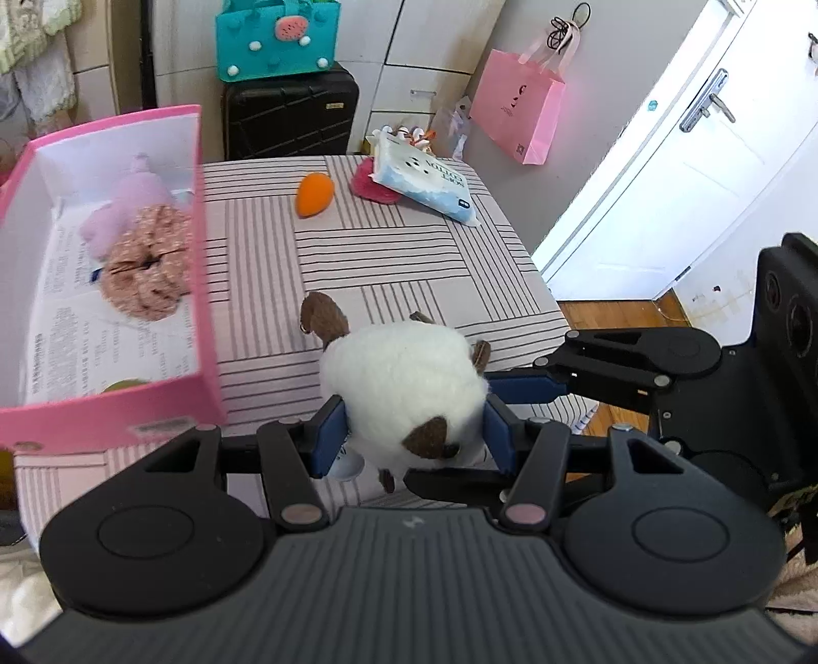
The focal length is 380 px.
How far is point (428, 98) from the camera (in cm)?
120.3
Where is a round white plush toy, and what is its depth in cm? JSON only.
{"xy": [403, 387], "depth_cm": 14.3}
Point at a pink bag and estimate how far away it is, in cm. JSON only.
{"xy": [517, 115], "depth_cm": 92.1}
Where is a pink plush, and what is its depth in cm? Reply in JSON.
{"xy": [133, 204], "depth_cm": 27.5}
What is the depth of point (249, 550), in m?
0.046
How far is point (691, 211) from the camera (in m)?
1.021
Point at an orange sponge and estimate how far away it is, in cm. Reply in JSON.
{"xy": [314, 194], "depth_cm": 37.9}
